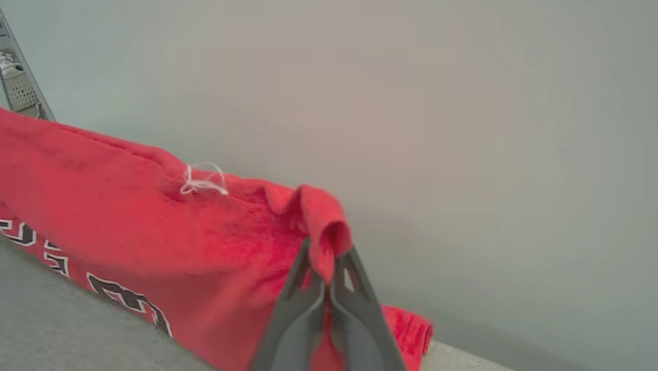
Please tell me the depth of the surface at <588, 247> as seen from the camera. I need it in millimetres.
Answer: It's roughly 322 millimetres from the lens.
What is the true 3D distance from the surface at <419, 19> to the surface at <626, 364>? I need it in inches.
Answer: It's about 15.7 inches.
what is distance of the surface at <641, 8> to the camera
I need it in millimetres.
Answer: The camera is 221 millimetres from the surface at <641, 8>.
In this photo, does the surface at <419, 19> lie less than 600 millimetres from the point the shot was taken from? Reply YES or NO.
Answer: YES
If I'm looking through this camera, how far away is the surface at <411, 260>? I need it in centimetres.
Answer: 42.3 centimetres from the camera.
